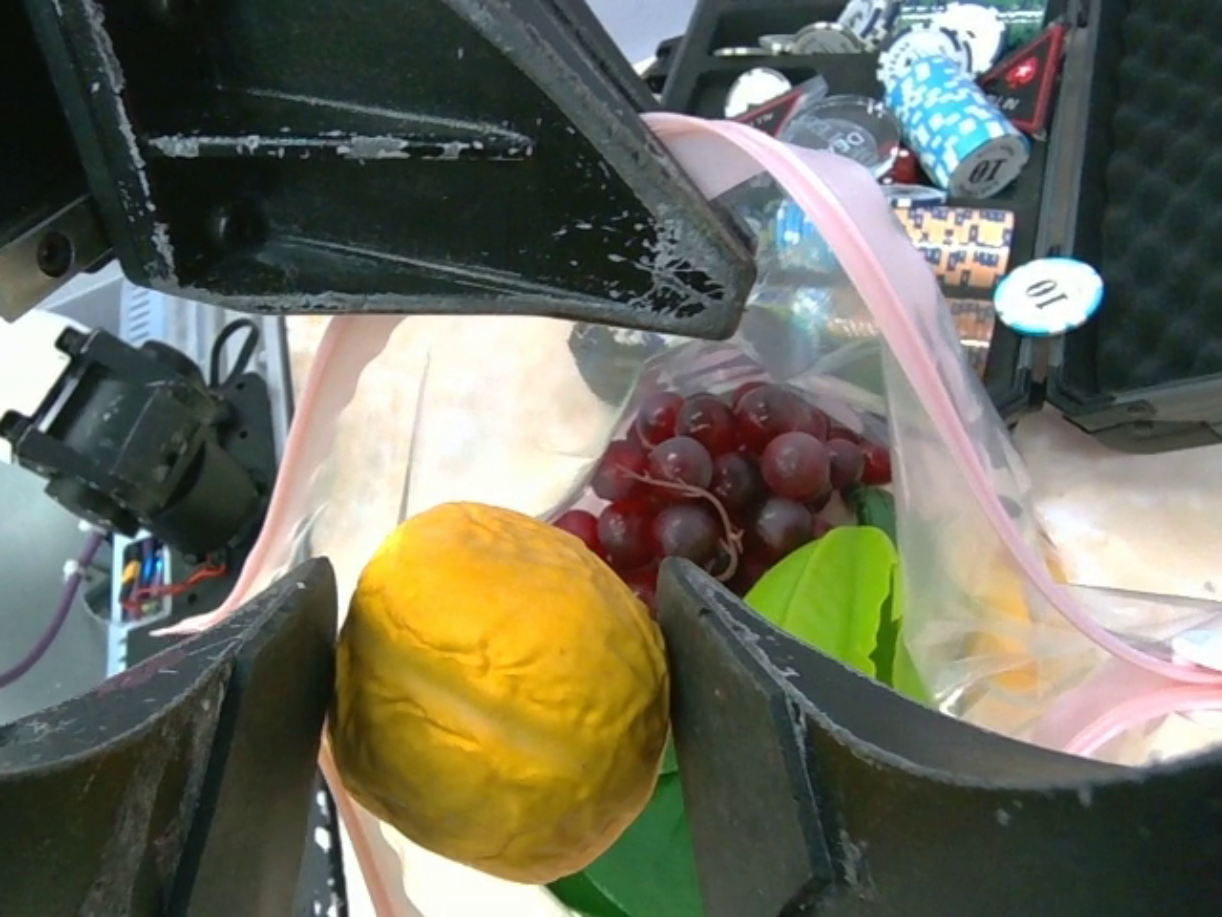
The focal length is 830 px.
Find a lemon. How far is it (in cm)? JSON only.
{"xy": [501, 663], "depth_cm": 11.4}
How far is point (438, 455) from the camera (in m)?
0.484
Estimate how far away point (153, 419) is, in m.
0.390
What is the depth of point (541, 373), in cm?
48.7
